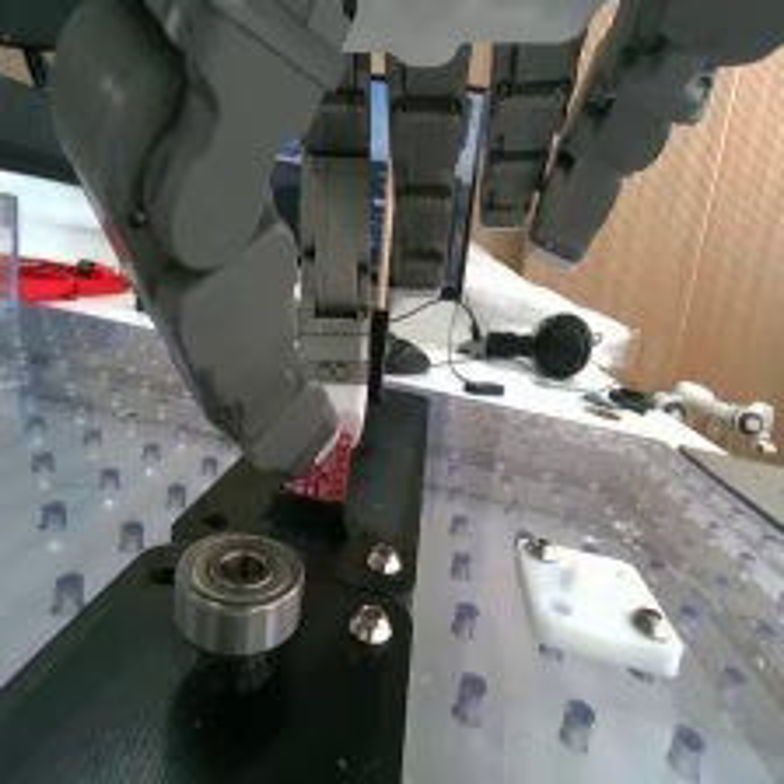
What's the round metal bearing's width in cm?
Something like 2.2 cm.

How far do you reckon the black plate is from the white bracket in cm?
Around 11.6 cm.

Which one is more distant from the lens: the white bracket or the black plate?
The white bracket is further.

